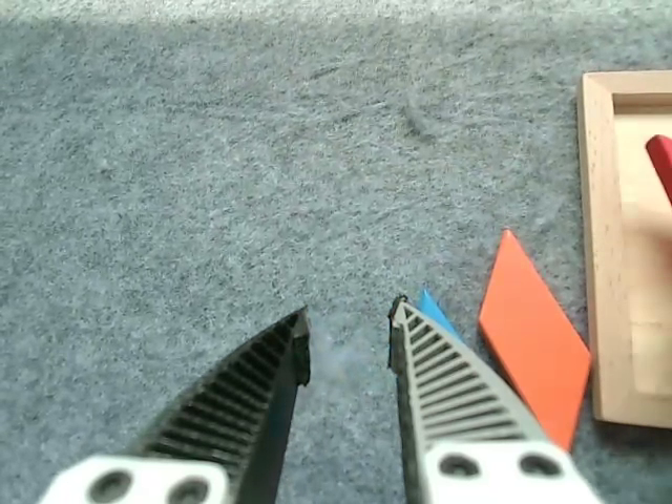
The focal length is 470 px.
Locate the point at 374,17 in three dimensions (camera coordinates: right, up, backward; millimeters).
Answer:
(17, 103, -210)

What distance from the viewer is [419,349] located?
10.5 cm

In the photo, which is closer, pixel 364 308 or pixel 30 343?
pixel 364 308

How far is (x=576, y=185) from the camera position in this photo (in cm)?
16.9

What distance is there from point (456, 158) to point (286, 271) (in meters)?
0.078

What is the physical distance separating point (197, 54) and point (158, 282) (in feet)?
0.364

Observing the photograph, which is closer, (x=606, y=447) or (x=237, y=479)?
(x=237, y=479)

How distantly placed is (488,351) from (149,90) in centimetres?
18.7

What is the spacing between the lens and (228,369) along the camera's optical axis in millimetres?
104

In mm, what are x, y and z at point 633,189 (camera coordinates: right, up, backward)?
(99, 21, -159)

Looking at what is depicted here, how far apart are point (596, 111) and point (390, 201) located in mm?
78

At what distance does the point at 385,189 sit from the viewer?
0.599ft

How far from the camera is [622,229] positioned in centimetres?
15.3

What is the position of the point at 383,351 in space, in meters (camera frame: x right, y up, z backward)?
(0.017, -0.034, -0.164)

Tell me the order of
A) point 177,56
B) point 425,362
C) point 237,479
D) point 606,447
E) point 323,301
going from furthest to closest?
point 177,56 > point 323,301 > point 606,447 > point 425,362 > point 237,479

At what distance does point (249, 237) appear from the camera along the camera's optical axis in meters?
0.188

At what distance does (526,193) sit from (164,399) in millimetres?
151

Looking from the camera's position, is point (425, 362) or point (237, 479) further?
point (425, 362)

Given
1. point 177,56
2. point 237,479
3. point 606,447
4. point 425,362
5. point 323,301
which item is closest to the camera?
point 237,479

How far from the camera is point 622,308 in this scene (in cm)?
14.4

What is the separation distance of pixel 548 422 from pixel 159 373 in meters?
0.134

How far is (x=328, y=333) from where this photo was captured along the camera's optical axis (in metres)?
0.170

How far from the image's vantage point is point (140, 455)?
8.0cm
